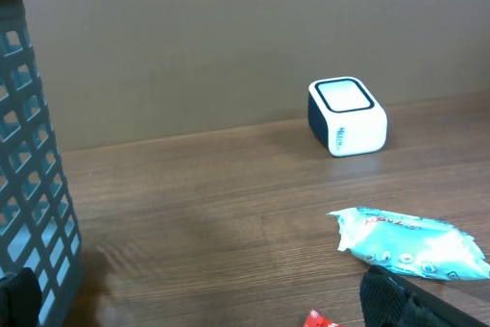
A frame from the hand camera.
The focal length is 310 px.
Query: If the fingers spread to 10 cm, is the candy bag at [418, 245] too wide for them?
Result: no
Query: Which way does the candy bag at [418, 245] need to move, left or right, to be horizontally centred in the photo?
Result: left
